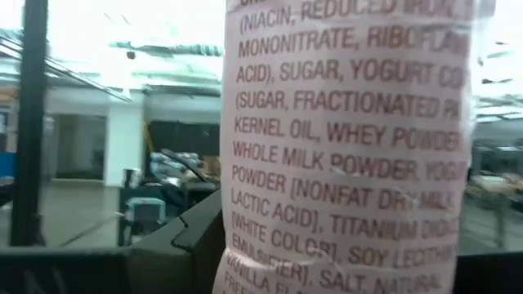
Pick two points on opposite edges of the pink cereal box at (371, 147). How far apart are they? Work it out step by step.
Real size ≈ 5.7 cm
Endpoints: (220, 141), (470, 152)
Size in pixels = sqrt((470 - 220)^2 + (152 - 141)^2) = 250 px
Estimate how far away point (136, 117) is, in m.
4.787
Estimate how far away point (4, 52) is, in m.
3.515
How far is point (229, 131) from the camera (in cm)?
6.6
